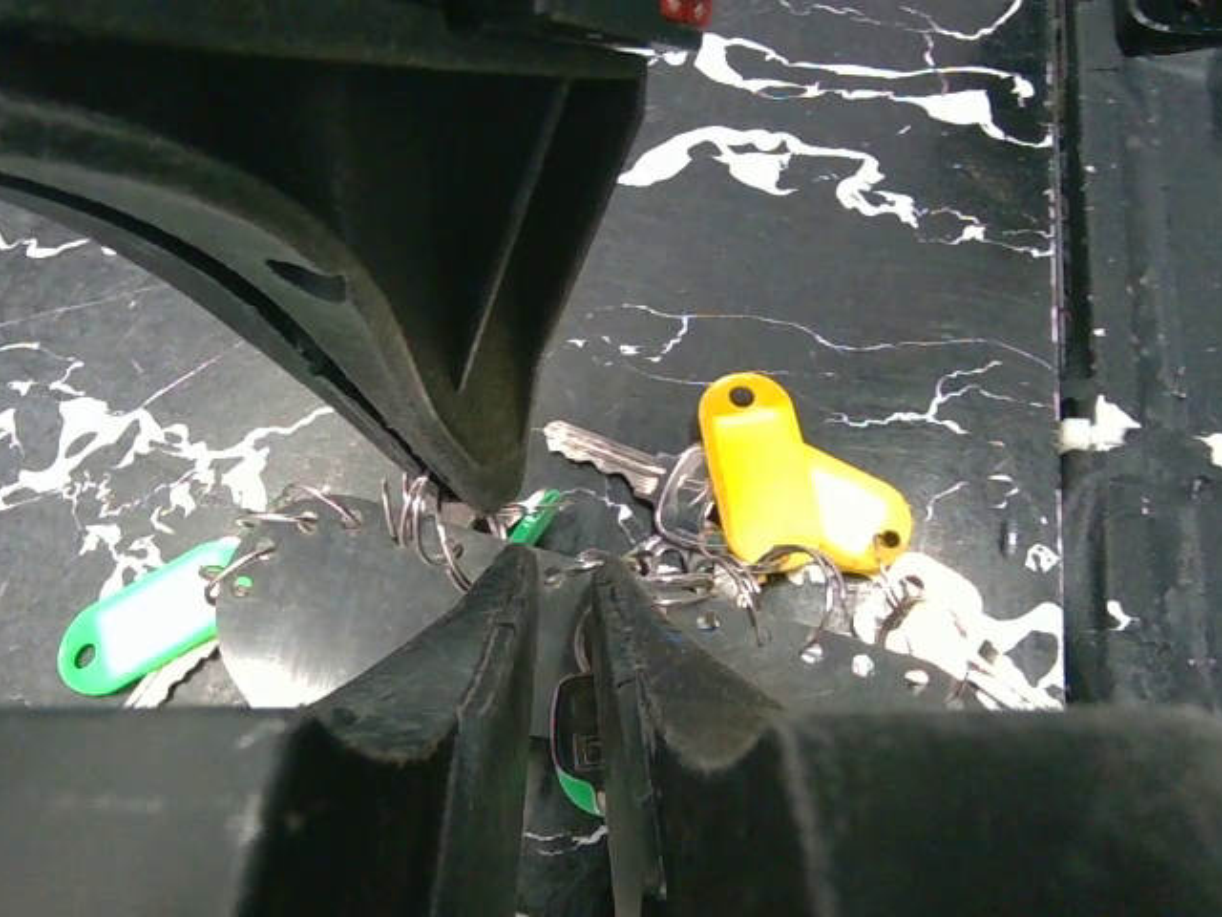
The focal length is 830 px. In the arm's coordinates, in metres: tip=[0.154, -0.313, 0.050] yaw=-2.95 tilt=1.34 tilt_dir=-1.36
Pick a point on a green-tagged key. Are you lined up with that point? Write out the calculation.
Green-tagged key: at (147, 621)
Where the gripper would land if lowered vertically: (565, 579)
Offset right in the image ≈ -0.099 m
Offset up in the image ≈ 0.002 m
Image right, in the arm's axes = (cos(yaw), sin(yaw)) = (cos(-2.95), sin(-2.95)) = (-0.982, -0.190)
Image up, in the arm's axes = (-sin(yaw), cos(yaw)) = (0.190, -0.982)
Move = offset right × image right + offset up × image up = -0.099 × (-0.982, -0.190) + 0.002 × (0.190, -0.982) = (0.098, 0.017) m
Target = tip + move = (0.154, -0.313) + (0.098, 0.017) = (0.252, -0.296) m
Length of the move = √(0.098² + 0.017²) = 0.099 m
Lined up (within 0.02 m)? 0.099 ≥ 0.02, so no
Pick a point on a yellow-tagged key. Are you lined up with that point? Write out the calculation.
Yellow-tagged key: at (795, 497)
Where the gripper would land if lowered vertically: (565, 579)
Offset right in the image ≈ 0.048 m
Offset up in the image ≈ 0.023 m
Image right, in the arm's axes = (cos(yaw), sin(yaw)) = (cos(-2.95), sin(-2.95)) = (-0.982, -0.190)
Image up, in the arm's axes = (-sin(yaw), cos(yaw)) = (0.190, -0.982)
Move = offset right × image right + offset up × image up = 0.048 × (-0.982, -0.190) + 0.023 × (0.190, -0.982) = (-0.043, -0.032) m
Target = tip + move = (0.154, -0.313) + (-0.043, -0.032) = (0.111, -0.345) m
Length of the move = √((-0.043)² + (-0.032)²) = 0.054 m
Lined up (within 0.02 m)? 0.054 ≥ 0.02, so no
